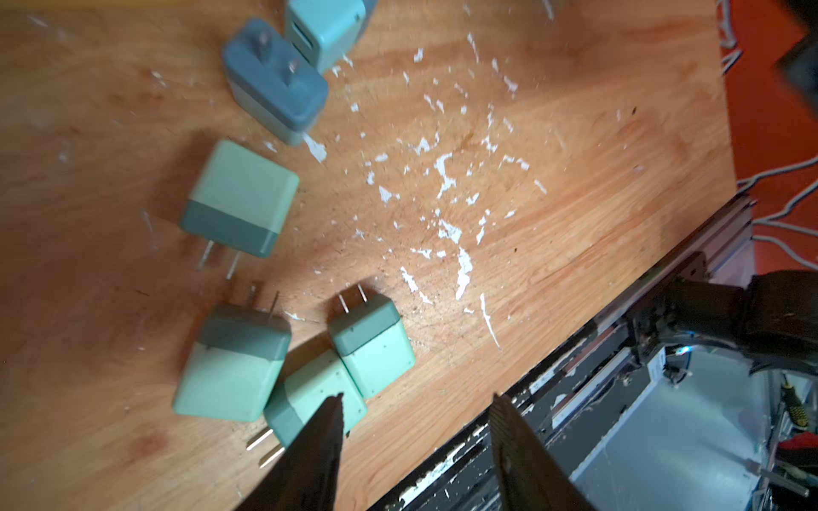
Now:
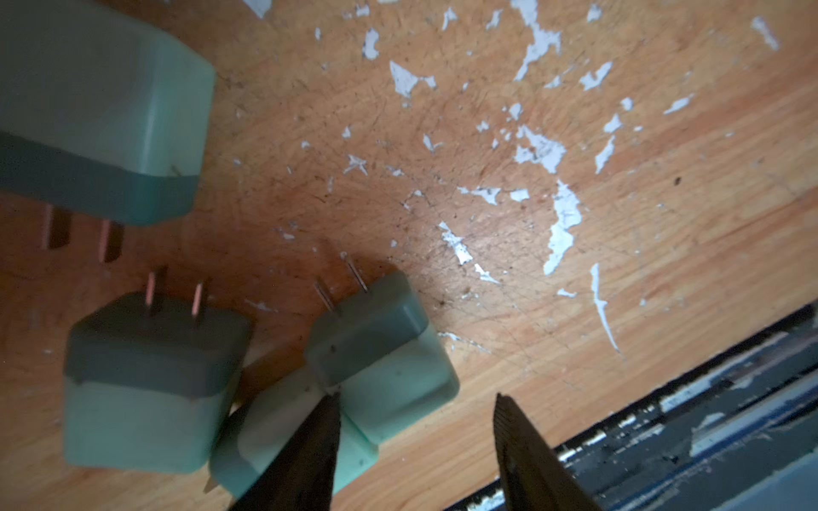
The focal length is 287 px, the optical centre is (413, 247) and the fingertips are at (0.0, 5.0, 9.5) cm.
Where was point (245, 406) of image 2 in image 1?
[289, 376]
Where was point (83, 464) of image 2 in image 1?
[186, 412]
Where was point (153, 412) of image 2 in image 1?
[245, 370]
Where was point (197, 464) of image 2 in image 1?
[259, 413]
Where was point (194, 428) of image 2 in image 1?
[265, 383]
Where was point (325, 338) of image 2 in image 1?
[346, 325]
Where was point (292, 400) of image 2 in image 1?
[321, 368]
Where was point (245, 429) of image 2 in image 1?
[290, 389]
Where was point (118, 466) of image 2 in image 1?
[209, 415]
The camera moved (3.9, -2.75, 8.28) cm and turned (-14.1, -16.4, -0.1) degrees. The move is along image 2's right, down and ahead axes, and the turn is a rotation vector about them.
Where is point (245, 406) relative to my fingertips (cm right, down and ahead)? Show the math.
Match in image 1: (289, 376)
Lens distortion: small
Corrected for the turn = (289, 376) rotated by (14.1, 16.4, 0.1) degrees = (383, 292)
Shift in x = 383 - 245 = 138 px
Pixels from centre = 383 - 413 = -30 px
Depth = (focal length * move right - pixels from centre * move ahead) / shift = (287 * 3.9 - (-30) * 8.28) / 138 = (1119.3 - (-248.4)) / 138 = 1367.7 / 138 = 9.9 cm
Right of the camera ≈ -5.8 cm
Down from the camera ≈ 5.2 cm
From the fingertips = (right, down, depth) - fingertips = (-5.8, 5.2, 9.9) - (0.0, 5.0, 9.5) = (-5.8, 0.2, 0.4) cm
Between the fingers? no
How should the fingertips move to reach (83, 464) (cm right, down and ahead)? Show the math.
Match in image 1: (186, 412)
Lens distortion: small
Corrected for the turn = (186, 412) rotated by (14.1, 16.4, 0.1) degrees = (311, 311)
Shift in x = 311 - 83 = 228 px
Pixels from centre = 311 - 413 = -102 px
Depth = (focal length * move right - pixels from centre * move ahead) / shift = (287 * 3.9 - (-102) * 8.28) / 228 = (1119.3 - (-844.56)) / 228 = 1963.86 / 228 = 8.6 cm
Right of the camera ≈ -9.9 cm
Down from the camera ≈ 6.1 cm
From the fingertips = (right, down, depth) - fingertips = (-9.9, 6.1, 8.6) - (0.0, 5.0, 9.5) = (-9.9, 1.1, -0.9) cm
Between the fingers? no
